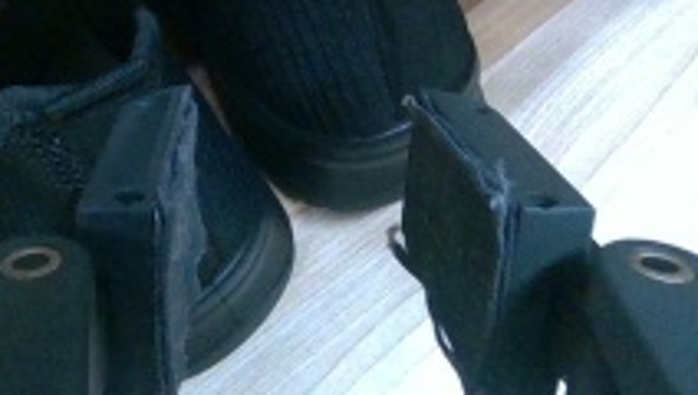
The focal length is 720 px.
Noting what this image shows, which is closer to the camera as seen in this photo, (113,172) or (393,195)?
(113,172)

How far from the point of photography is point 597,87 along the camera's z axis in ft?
0.96

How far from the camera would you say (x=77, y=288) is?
0.07 metres

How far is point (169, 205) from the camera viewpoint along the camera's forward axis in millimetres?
77

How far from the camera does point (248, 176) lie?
8.34 inches

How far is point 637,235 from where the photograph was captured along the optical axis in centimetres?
26.8

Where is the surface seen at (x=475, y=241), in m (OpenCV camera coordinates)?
(0.014, 0.005, 0.085)

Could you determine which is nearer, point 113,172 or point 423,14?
point 113,172

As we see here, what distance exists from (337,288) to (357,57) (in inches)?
3.58

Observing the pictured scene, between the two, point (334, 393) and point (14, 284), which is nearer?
point (14, 284)

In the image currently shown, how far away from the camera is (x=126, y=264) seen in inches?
2.91

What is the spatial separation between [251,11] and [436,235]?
0.12 metres

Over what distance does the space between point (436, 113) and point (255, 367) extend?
0.551 feet

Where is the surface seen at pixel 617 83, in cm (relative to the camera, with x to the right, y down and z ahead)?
(10.2, -4.5, 29.3)

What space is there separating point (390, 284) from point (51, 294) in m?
0.20

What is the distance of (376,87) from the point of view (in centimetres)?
20.8

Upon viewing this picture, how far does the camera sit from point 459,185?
8.9cm

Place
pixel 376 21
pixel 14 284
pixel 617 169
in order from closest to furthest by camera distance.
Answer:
pixel 14 284 < pixel 376 21 < pixel 617 169

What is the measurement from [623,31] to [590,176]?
69 millimetres

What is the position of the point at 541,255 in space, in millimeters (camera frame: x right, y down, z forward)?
(20, 6, 80)

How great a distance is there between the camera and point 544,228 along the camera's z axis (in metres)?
0.08

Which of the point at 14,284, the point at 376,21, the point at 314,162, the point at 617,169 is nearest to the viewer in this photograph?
the point at 14,284
